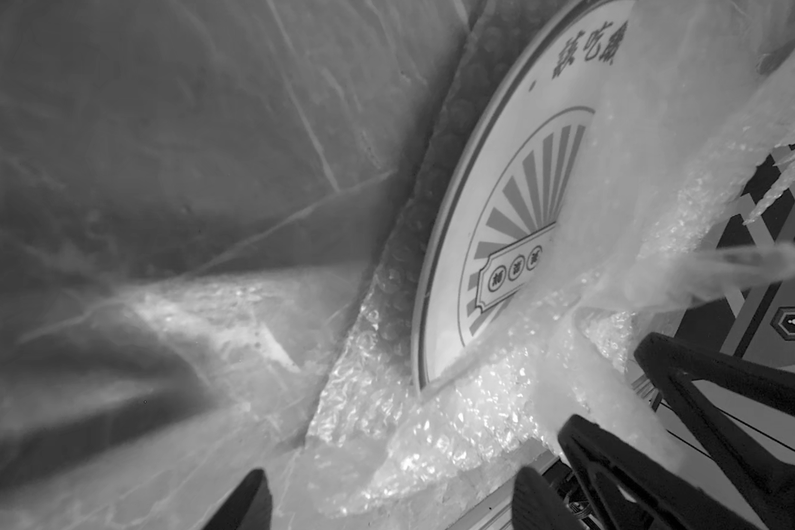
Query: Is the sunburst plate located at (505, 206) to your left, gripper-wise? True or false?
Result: false
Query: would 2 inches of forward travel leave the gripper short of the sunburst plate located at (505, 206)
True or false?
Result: true
